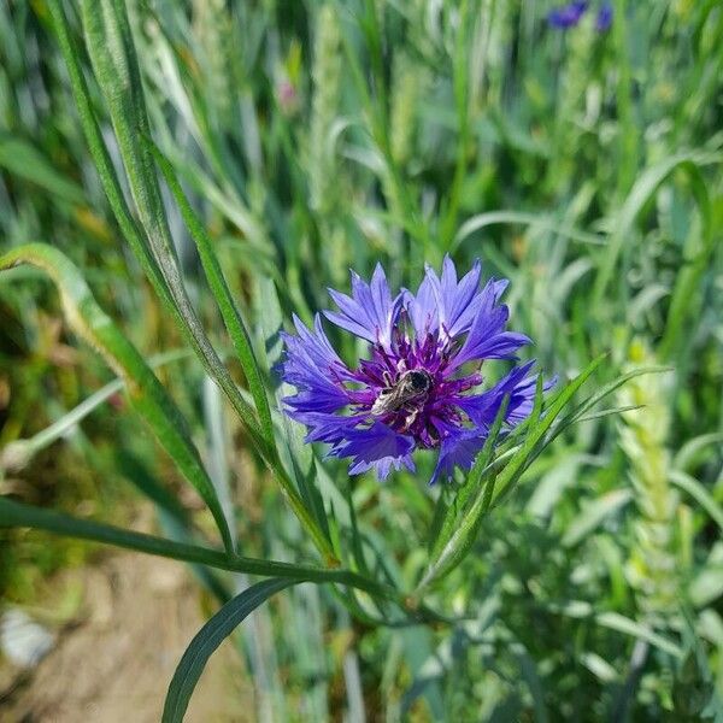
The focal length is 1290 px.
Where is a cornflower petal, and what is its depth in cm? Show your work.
Location: (366, 309)
Edge pixels: (352, 271), (387, 348)
Size in the image = √((387 − 352)² + (348 − 271)²) = 85 px
Real size ≈ 1.4 cm
Depth = focal length × real size ÷ size in the image = 1290 × 1.4 ÷ 85 = 21.2 cm
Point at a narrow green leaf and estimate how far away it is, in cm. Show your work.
Location: (222, 297)
Edge pixels: (150, 140), (272, 444)
Size in the image = √((272 − 150)² + (444 − 140)²) = 328 px
Real size ≈ 4.4 cm
Depth = focal length × real size ÷ size in the image = 1290 × 4.4 ÷ 328 = 17.3 cm
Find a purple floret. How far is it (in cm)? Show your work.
Location: (411, 365)
Edge pixels: (286, 406), (529, 341)
Size in the image = √((529 − 286)² + (406 − 341)²) = 252 px
Real size ≈ 3.9 cm
Depth = focal length × real size ÷ size in the image = 1290 × 3.9 ÷ 252 = 20.0 cm
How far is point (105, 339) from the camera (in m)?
0.15
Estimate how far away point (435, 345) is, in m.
0.21
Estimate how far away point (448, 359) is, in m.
0.21
